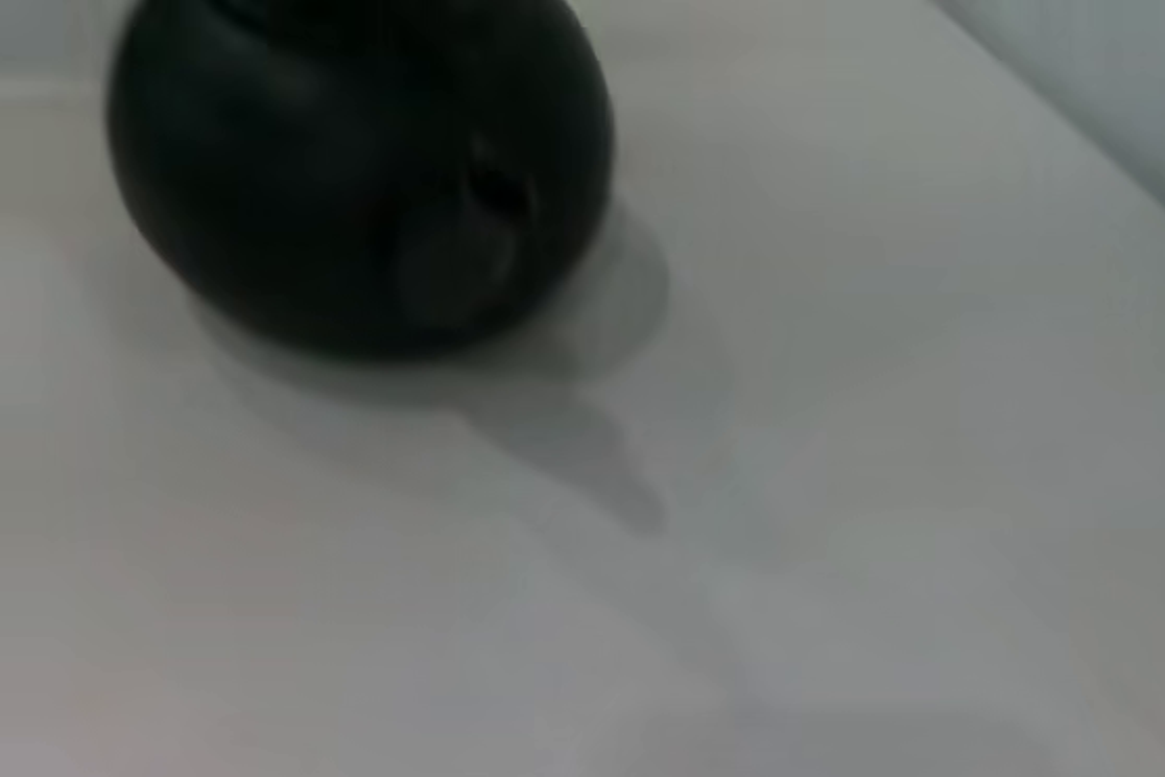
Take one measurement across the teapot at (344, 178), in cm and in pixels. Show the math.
Real size ~ 11.9 cm
Edge pixels: (117, 178), (610, 178)
Size in pixels = 610 - 117 = 493 px
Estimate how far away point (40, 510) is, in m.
0.29
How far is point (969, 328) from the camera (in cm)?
37.4
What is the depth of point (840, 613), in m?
0.29
